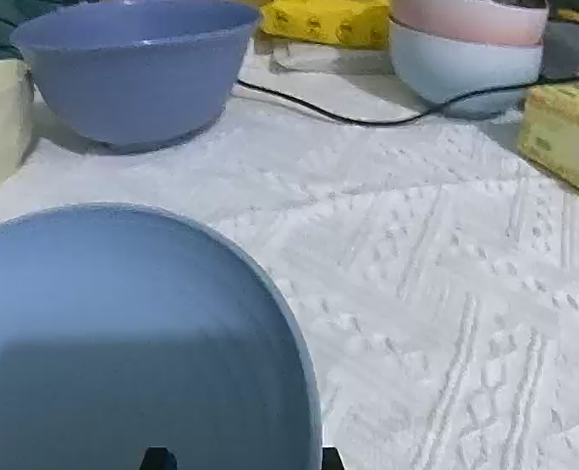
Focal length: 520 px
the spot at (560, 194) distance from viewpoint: 28 centimeters.
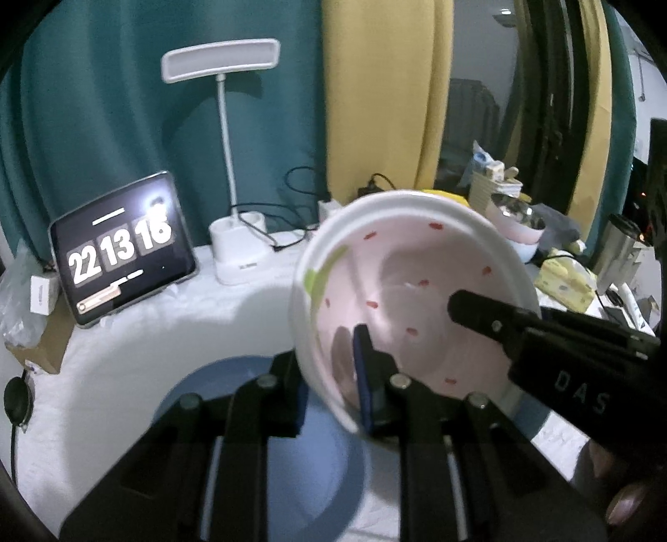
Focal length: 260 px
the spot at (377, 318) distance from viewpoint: 15 centimeters.
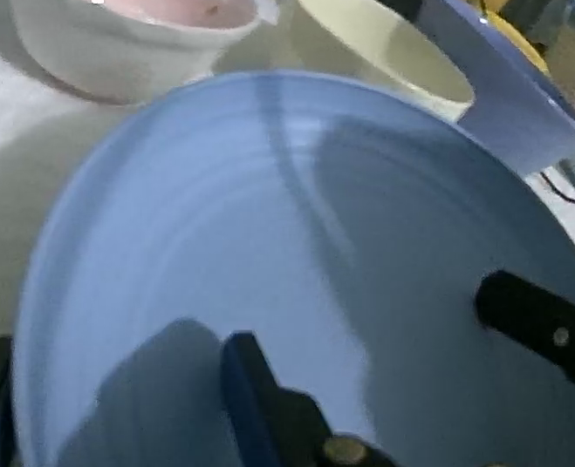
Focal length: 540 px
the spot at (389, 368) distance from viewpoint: 16 centimeters.
